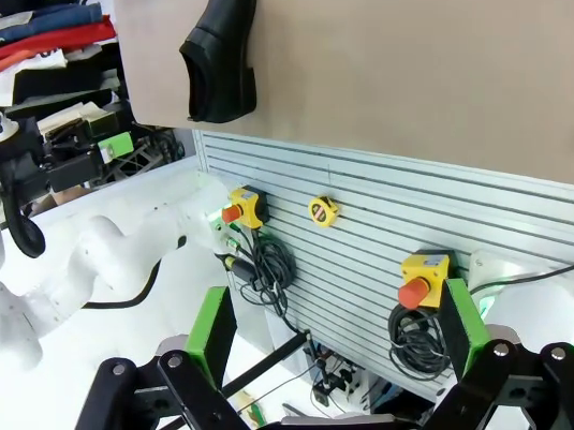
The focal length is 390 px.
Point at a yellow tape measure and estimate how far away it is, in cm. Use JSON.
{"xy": [324, 210], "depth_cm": 75.2}
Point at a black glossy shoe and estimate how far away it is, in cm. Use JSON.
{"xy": [215, 48], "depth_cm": 48.7}
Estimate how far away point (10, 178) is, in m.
0.317
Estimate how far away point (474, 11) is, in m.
0.317
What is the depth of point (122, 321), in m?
1.404
